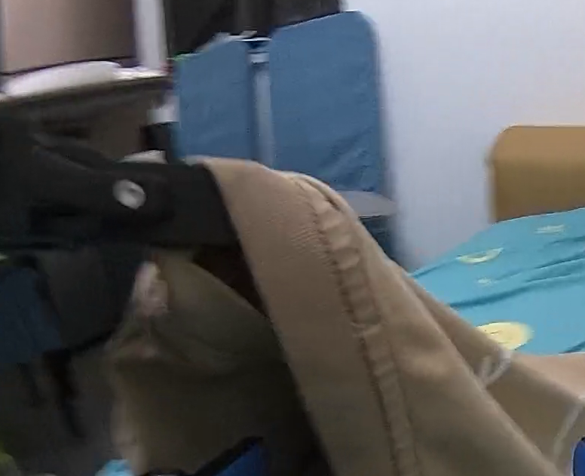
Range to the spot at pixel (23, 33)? Roughly 174.8 centimeters
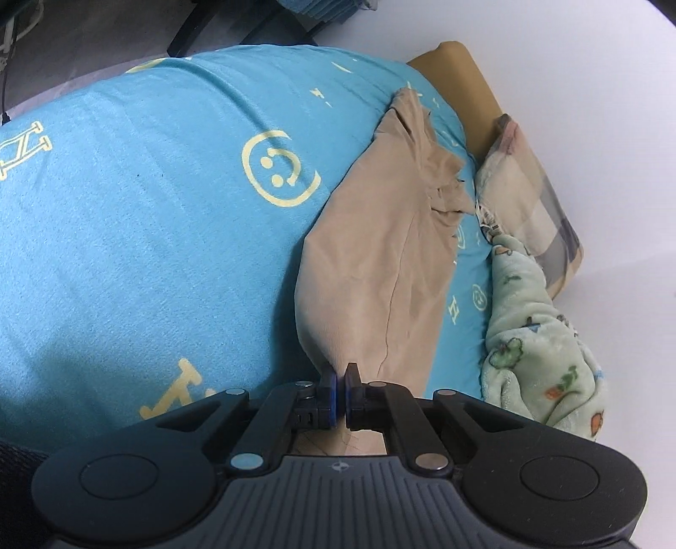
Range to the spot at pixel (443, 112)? Roughly 76.8 centimeters
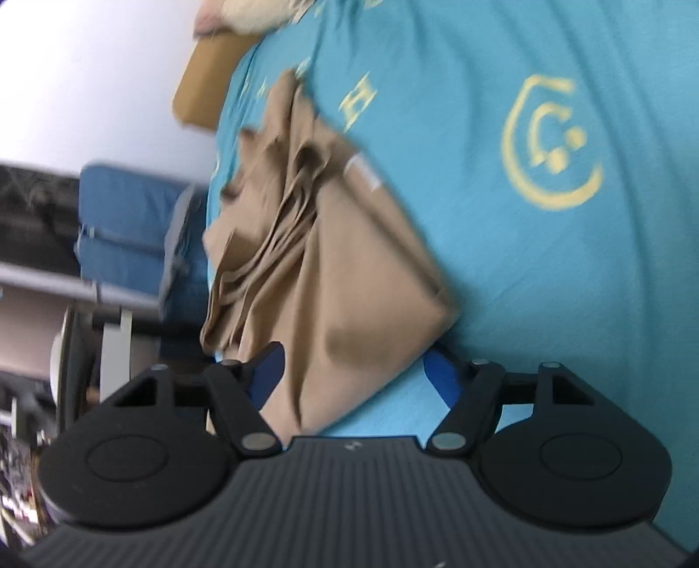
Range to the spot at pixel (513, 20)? Roughly 15.0 centimeters
